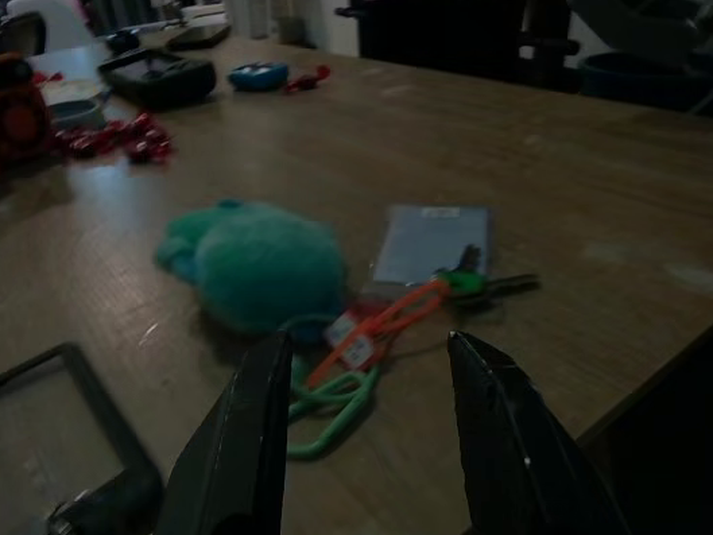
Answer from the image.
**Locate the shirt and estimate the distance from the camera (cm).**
This photo doesn't show any shirt.

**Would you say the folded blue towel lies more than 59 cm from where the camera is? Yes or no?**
I can't tell, because I don't see any folded blue towel.

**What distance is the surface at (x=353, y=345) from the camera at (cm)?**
~22.2 cm

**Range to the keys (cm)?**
~25.4 cm

